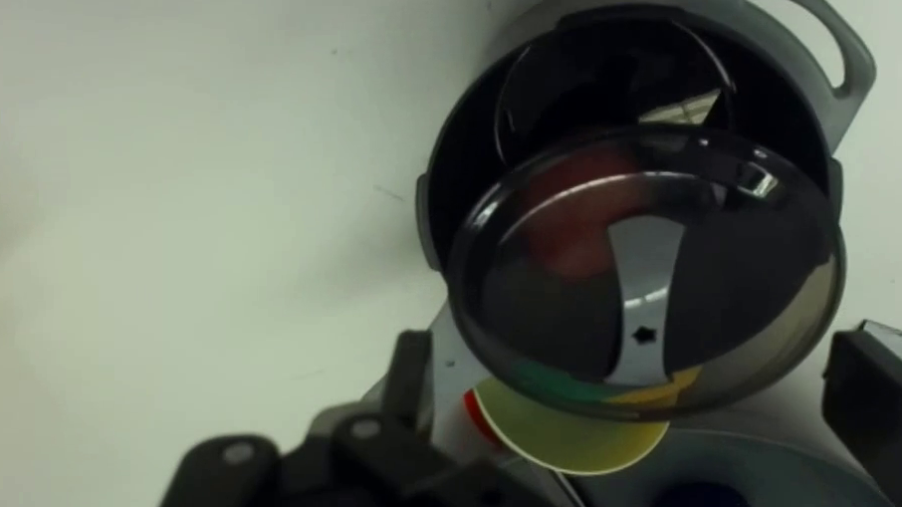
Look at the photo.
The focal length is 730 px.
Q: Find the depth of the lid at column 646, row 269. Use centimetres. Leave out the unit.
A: 19.5
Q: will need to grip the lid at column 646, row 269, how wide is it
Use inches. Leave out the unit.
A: 4.3
